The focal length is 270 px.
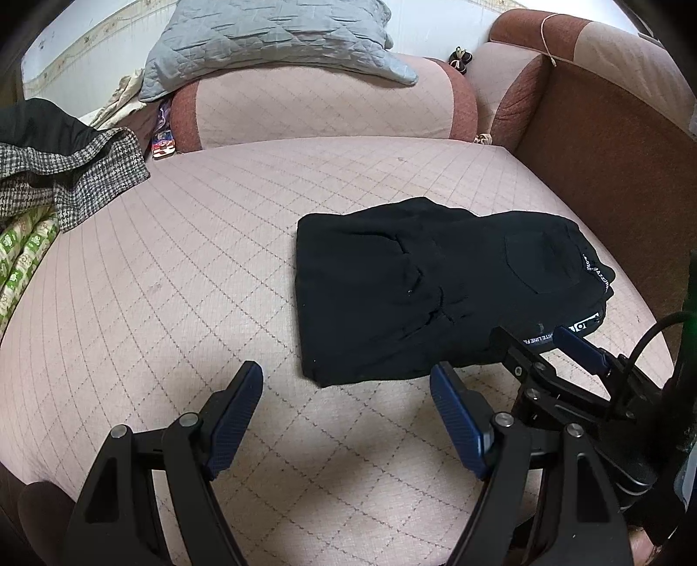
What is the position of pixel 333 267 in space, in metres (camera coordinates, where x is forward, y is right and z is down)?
(0.230, -0.011, -0.021)

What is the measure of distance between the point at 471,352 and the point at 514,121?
0.731 m

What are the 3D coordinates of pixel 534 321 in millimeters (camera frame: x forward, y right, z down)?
(214, 183, 28)

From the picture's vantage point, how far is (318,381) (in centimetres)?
18.2

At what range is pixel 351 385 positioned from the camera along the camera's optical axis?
0.189 metres

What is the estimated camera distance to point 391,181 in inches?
15.07

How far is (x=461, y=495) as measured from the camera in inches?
5.37

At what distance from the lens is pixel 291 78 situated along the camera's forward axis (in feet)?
1.477

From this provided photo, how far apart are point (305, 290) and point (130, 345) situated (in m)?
0.182

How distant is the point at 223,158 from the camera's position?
44.3 centimetres

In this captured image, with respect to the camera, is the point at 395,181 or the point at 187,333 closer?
the point at 187,333

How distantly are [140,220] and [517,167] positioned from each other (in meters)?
0.781

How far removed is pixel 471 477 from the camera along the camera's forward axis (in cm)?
14.4

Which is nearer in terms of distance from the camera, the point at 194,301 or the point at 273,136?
the point at 194,301

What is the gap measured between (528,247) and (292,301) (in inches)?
10.81

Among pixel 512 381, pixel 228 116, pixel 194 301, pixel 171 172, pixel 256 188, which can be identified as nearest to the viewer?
pixel 512 381

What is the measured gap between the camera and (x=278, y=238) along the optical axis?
0.956 feet

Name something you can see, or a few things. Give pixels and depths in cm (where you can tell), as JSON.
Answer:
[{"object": "houndstooth garment", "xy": [78, 173]}, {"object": "pink quilted sofa seat", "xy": [196, 261], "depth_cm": 26.5}, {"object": "pants", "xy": [435, 283], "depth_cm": 23.1}, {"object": "brown armrest", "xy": [610, 144]}]
